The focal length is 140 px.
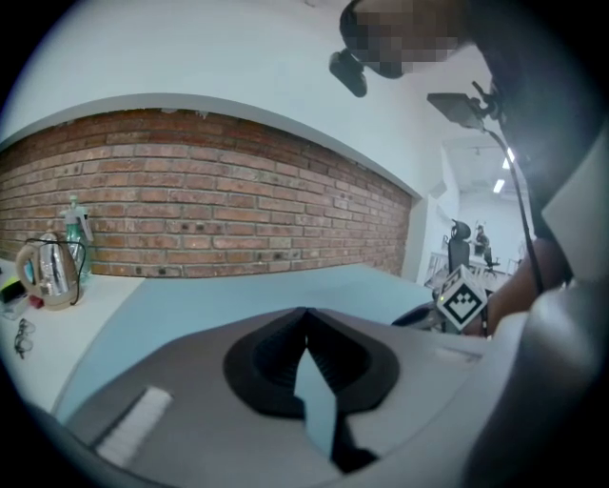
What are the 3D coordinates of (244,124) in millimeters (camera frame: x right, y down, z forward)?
(-250, -480, 472)

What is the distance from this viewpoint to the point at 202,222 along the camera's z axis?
0.474 m

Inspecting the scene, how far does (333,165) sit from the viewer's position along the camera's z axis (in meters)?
0.736

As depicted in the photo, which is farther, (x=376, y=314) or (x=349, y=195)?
(x=349, y=195)

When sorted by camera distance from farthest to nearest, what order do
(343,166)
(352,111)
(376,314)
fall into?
(343,166)
(352,111)
(376,314)

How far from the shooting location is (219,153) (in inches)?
17.99

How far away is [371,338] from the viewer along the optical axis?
61 millimetres

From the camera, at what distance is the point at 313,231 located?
738mm

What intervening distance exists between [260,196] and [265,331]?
0.577m

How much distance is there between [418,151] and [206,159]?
5.496ft

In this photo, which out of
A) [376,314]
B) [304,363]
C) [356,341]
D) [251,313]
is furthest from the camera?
[376,314]

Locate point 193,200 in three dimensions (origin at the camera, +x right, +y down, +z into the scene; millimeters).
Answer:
(-410, -149, 445)

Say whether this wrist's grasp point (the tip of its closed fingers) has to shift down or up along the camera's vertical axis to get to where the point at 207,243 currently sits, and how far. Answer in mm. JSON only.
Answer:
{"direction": "up", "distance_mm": 44}

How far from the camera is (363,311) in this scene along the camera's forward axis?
421 millimetres

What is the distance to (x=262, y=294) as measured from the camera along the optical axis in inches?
18.44

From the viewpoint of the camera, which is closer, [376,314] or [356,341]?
[356,341]

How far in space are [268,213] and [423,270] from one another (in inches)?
71.71

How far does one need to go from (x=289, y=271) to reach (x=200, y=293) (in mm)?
406

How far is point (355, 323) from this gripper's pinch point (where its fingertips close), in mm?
38

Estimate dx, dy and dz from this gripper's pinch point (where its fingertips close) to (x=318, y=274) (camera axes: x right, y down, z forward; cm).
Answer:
(5.9, 11.3, 60.7)

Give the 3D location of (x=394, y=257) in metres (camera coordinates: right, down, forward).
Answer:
(0.887, 0.167, 1.297)

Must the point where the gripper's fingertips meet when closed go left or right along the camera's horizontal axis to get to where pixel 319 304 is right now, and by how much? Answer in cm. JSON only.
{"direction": "right", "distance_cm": 3.9}

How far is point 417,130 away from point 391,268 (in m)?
1.441

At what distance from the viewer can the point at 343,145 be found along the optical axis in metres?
0.600

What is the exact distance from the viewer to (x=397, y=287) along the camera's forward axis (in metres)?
0.608

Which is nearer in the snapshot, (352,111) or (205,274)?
(205,274)

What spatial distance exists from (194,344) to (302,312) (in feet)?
0.233
